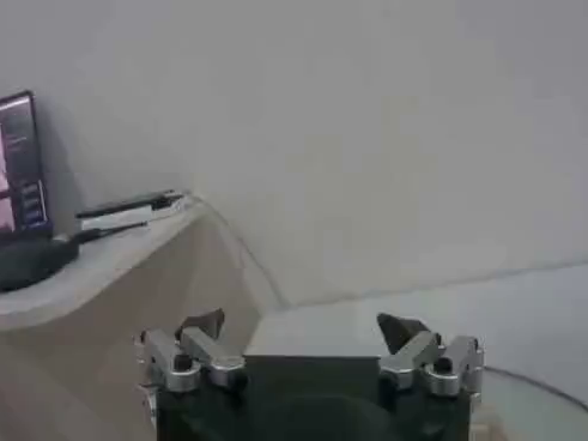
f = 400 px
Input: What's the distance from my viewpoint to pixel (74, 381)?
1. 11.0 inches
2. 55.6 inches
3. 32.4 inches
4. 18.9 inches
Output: 3.
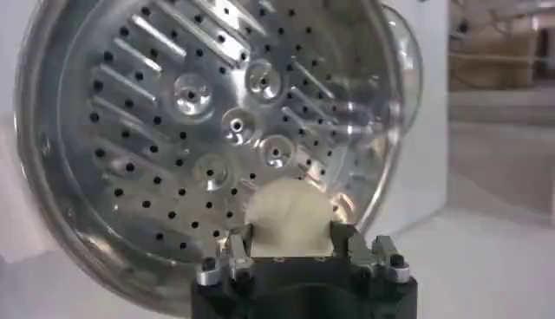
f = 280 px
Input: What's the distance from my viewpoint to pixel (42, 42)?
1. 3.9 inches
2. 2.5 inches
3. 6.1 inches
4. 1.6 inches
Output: 3.
